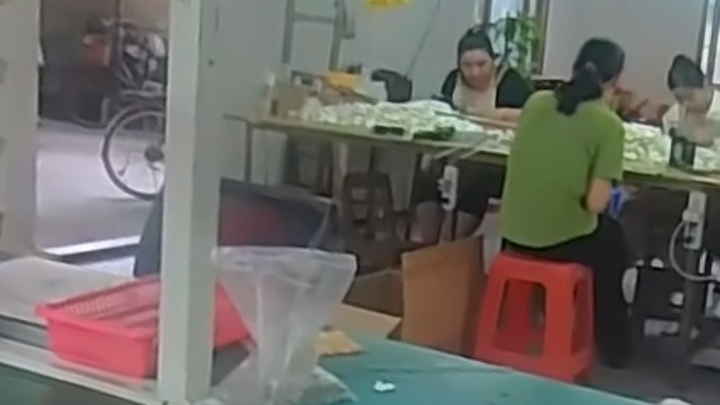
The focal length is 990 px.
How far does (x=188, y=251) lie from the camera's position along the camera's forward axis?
107.3 centimetres

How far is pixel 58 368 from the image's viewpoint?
46.56 inches

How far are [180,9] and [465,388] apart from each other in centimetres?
53.0

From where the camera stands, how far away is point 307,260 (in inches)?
43.47

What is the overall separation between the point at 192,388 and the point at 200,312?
0.08 meters

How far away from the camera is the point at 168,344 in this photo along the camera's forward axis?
1091 millimetres

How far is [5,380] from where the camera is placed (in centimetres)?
117.0

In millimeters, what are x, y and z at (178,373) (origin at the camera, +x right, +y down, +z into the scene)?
(-187, 181, 1093)

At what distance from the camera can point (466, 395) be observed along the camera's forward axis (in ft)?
3.77

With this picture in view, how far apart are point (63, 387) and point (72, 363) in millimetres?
30

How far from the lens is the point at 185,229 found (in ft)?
3.53

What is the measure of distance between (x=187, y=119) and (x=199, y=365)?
0.26 metres

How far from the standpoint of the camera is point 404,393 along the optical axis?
1.15m

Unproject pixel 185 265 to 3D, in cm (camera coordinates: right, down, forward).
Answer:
(-17.7, 6.6, 107.7)

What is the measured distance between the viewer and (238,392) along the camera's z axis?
3.566ft

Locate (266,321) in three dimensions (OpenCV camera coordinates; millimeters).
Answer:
(-95, 126, 1084)
